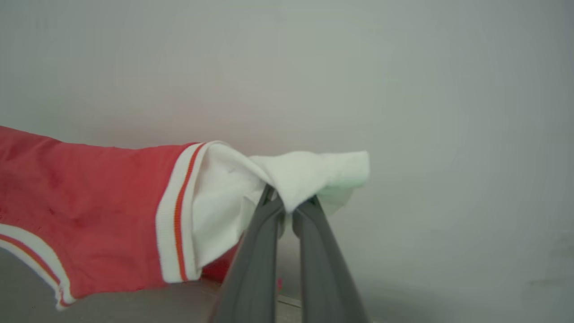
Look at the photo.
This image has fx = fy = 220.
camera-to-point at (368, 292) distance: 423 millimetres.
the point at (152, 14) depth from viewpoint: 214 millimetres.
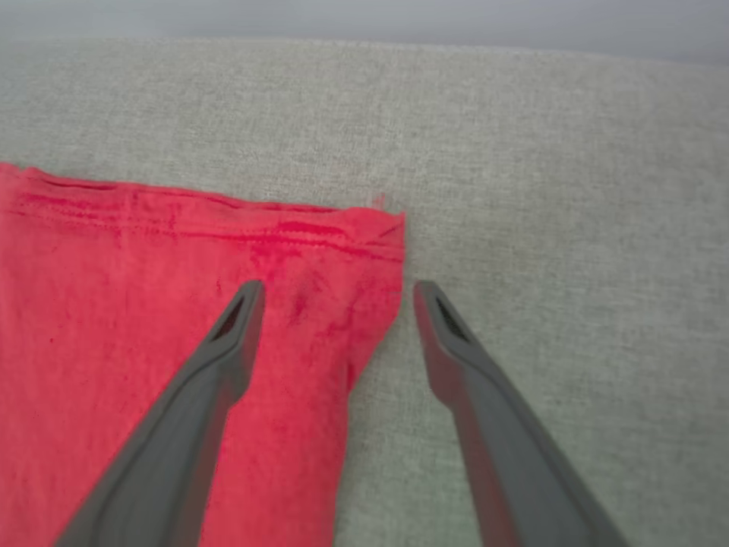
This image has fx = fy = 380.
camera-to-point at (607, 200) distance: 150 millimetres.
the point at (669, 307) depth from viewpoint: 138 millimetres.
